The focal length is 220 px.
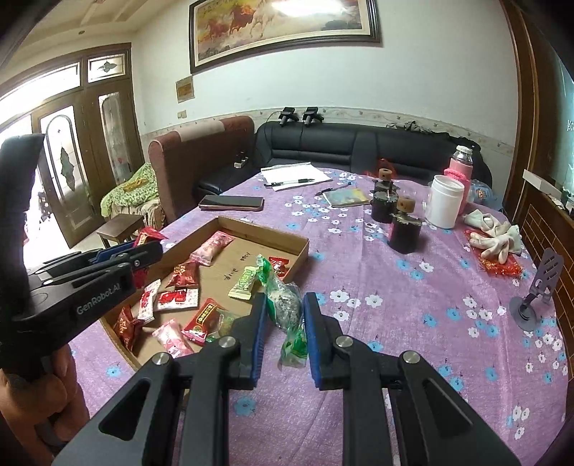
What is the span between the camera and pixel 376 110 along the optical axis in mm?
1351

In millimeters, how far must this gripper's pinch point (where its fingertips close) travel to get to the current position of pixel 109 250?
149

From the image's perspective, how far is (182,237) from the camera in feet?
1.434

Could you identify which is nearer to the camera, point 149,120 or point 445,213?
point 445,213

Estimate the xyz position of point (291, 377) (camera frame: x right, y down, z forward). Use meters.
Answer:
(0.007, 0.147, 0.204)

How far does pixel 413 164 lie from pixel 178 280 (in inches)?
58.63

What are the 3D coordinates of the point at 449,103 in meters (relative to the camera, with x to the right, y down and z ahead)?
(1.206, -1.016, 1.037)

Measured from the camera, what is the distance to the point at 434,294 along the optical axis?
277 millimetres

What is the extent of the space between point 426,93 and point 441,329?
1692mm

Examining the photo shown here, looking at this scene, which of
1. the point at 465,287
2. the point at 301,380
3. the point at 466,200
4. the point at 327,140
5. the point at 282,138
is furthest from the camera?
the point at 282,138

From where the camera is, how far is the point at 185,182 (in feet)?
4.466

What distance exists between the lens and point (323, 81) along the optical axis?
4.570 feet

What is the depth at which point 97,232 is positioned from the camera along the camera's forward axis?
113.8cm

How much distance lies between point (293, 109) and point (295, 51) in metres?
0.542

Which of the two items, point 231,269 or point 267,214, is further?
point 267,214

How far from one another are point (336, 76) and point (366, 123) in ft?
1.492

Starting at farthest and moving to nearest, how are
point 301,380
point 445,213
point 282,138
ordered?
point 282,138
point 445,213
point 301,380

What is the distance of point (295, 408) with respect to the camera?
0.174 m

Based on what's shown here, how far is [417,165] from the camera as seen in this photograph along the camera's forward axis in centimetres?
122.2

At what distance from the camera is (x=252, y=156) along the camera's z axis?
1.693 m

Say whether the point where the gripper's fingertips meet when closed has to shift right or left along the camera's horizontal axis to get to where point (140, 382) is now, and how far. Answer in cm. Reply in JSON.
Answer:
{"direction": "left", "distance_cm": 4.7}

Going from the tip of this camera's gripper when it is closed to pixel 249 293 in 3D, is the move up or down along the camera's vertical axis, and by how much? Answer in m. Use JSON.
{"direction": "down", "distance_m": 0.035}

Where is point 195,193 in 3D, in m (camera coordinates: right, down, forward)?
(-0.640, -0.339, 1.448)

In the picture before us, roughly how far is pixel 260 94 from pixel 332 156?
93.3cm

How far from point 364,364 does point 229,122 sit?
6.191ft

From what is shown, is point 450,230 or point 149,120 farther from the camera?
point 149,120

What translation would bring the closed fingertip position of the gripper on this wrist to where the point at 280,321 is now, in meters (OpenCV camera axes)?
(-0.004, 0.003, -0.025)
